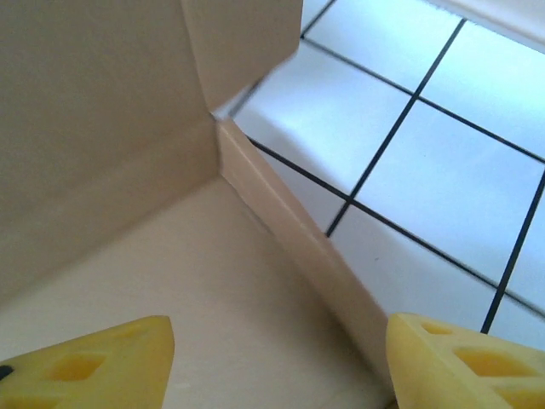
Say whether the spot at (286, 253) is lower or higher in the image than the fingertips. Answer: higher
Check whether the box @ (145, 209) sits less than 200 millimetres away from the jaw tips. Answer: yes
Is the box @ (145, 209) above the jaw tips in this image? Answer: yes
